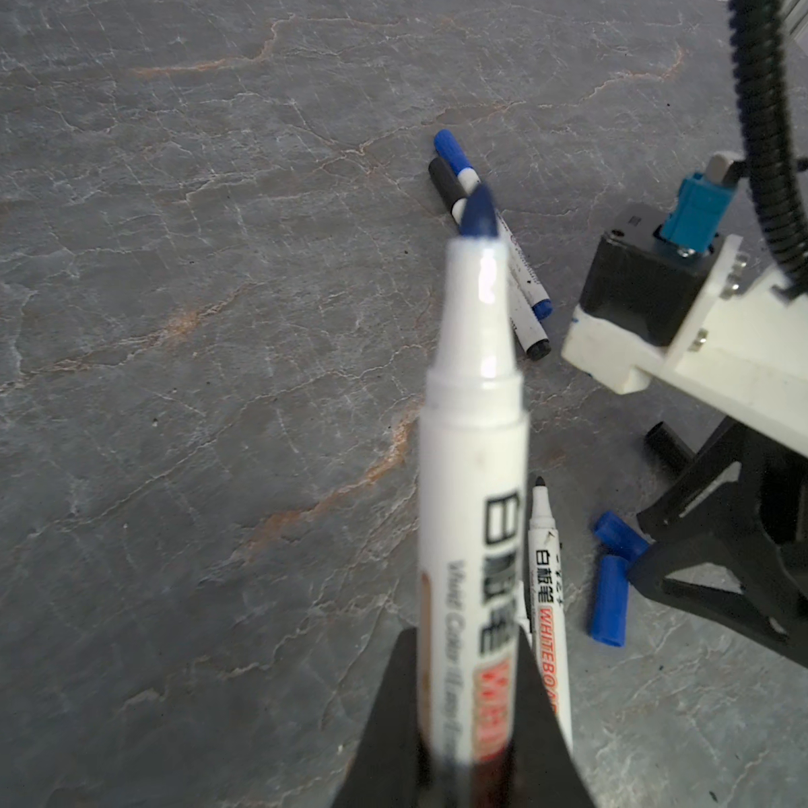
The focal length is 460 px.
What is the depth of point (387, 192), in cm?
27.8
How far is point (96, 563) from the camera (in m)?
0.168
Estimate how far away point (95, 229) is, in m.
0.221
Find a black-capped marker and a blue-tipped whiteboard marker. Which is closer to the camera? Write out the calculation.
Black-capped marker: pixel (442, 184), depth ≈ 28.1 cm
Blue-tipped whiteboard marker: pixel (470, 455), depth ≈ 5.2 cm
Compare the depths: 5.2 < 28.1
Closer: blue-tipped whiteboard marker
